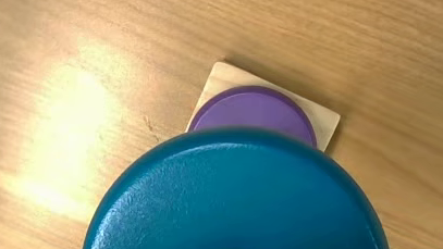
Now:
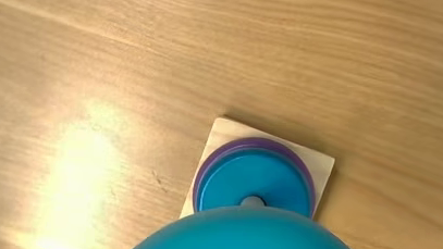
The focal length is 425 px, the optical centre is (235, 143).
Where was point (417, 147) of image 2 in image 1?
[429, 110]
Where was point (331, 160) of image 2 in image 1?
[336, 117]
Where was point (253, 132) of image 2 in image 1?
[254, 80]
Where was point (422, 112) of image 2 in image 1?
[439, 73]
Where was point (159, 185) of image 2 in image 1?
[150, 132]
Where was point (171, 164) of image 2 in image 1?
[164, 110]
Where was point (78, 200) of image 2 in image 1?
[63, 142]
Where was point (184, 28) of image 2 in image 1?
out of view
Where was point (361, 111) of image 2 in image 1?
[374, 67]
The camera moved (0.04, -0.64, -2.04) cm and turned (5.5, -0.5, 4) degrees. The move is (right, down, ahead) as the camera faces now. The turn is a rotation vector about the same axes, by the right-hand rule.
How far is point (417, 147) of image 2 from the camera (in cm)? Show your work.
In image 1: (429, 110)
Lens distortion: small
Corrected for the turn = (429, 110) rotated by (-5.5, 0.5, -4) degrees = (431, 137)
Parallax in x = 431 - 417 = 14 px
Pixels from centre = 431 - 235 = 196 px
Depth = (focal length × move right - pixels from centre × move ahead) / parallax = (425 × 0.04 - 196 × (-2.04)) / 14 = (17 - (-399.84)) / 14 = 416.84 / 14 = 29.8 cm
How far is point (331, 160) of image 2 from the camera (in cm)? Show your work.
In image 1: (336, 117)
Lens distortion: small
Corrected for the turn = (336, 117) rotated by (-5.5, 0.5, -4) degrees = (339, 151)
Parallax in y = 151 - 160 = -9 px, too small to triangulate
Depth by eye ≈ 27.8 cm
